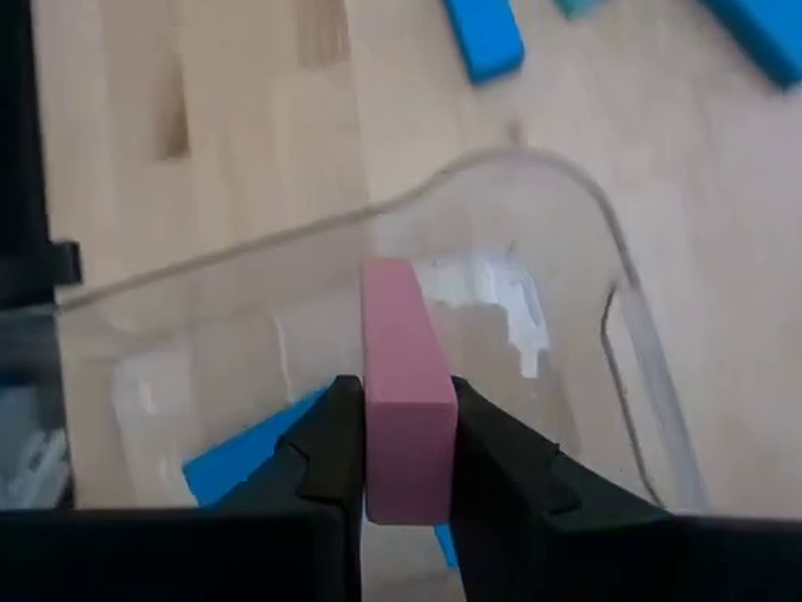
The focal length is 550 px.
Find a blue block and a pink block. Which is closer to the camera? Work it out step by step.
Blue block: at (791, 32), depth ≈ 22.0 cm
Pink block: at (411, 403), depth ≈ 8.9 cm
Compare the depths: 8.9 < 22.0
Answer: pink block
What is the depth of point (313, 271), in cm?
27.5
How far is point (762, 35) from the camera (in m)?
0.225
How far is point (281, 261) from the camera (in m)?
0.279
